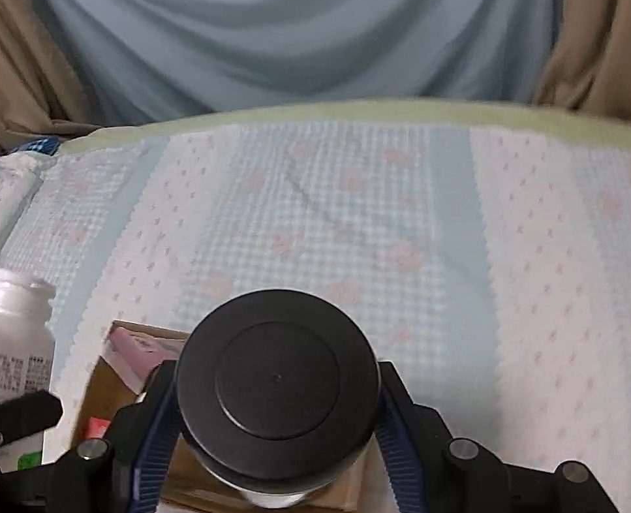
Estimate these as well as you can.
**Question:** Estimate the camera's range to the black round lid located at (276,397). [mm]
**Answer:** 87 mm.

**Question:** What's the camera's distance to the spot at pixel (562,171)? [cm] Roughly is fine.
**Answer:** 53 cm.

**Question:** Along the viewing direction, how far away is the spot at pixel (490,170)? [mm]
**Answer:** 552 mm.

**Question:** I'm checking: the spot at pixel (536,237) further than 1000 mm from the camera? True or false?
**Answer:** False.

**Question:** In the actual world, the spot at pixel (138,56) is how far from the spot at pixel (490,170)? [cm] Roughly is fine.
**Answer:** 88 cm.

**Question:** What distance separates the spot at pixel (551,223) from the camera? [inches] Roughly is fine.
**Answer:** 19 in.

